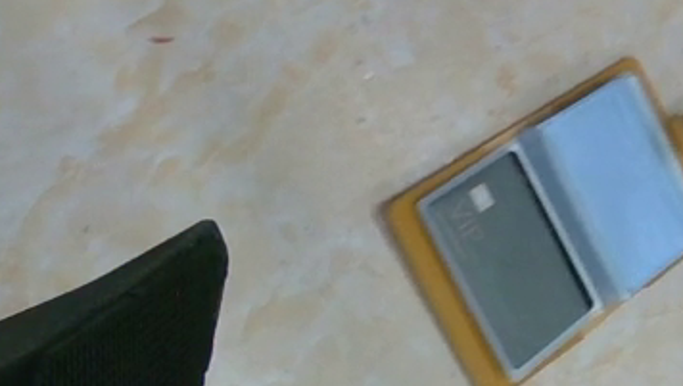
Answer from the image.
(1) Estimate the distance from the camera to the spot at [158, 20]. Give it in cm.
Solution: 34.5
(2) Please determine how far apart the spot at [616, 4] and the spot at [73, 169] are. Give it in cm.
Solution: 26.7
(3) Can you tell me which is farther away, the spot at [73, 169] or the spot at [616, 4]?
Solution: spot at [616, 4]
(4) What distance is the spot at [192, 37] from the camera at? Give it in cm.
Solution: 34.9
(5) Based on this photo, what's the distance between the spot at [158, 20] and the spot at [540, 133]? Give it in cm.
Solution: 17.5
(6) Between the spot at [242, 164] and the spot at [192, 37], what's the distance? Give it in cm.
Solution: 5.5
